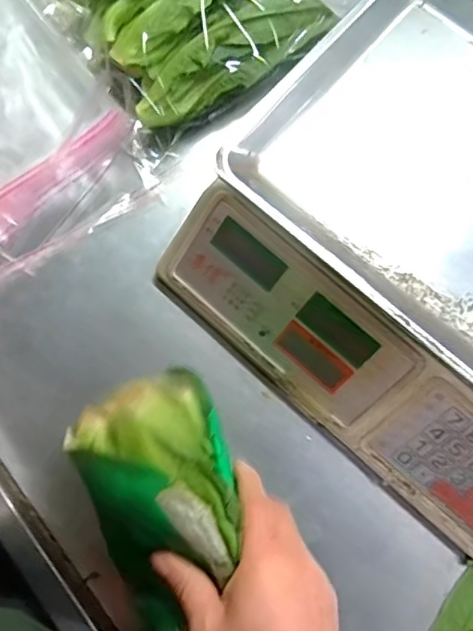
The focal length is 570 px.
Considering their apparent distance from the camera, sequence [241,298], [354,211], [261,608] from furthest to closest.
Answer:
[241,298]
[354,211]
[261,608]

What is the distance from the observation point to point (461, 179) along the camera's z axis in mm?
404

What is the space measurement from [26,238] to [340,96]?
0.275 metres

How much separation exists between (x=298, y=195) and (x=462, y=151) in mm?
127

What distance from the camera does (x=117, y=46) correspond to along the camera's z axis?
449 mm

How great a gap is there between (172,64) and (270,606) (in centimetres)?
39.6

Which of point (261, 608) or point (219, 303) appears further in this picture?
point (219, 303)

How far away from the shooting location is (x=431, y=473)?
1.394ft

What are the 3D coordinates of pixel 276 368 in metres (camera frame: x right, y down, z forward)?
(0.031, 0.040, 0.446)

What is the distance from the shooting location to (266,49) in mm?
476

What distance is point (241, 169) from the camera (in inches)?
14.97

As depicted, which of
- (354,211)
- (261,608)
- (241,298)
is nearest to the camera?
(261,608)

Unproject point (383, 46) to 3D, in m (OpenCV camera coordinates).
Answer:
(0.107, -0.199, 0.413)

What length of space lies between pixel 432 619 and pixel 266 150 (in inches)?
14.23

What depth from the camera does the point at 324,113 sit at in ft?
1.296

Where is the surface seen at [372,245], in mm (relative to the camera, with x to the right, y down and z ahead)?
(92, -49, 388)

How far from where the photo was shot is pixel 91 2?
46.3 cm

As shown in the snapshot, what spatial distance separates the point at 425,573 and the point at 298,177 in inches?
12.30

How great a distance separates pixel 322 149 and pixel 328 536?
0.287 m

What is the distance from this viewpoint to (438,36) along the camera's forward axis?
42.3 cm

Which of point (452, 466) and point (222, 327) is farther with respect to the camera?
point (222, 327)

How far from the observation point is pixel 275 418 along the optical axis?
1.512 feet

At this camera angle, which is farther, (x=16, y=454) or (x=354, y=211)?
(x=16, y=454)
